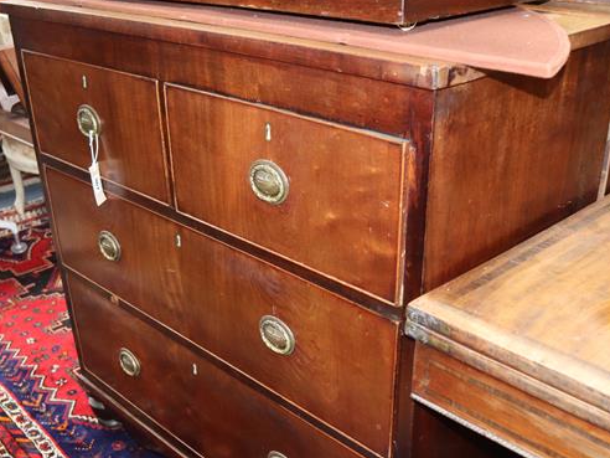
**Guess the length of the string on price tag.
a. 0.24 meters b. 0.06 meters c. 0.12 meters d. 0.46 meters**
c.

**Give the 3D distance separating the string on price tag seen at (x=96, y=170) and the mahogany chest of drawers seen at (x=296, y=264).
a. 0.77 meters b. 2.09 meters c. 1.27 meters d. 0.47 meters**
d.

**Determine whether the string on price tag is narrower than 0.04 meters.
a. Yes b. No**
a.

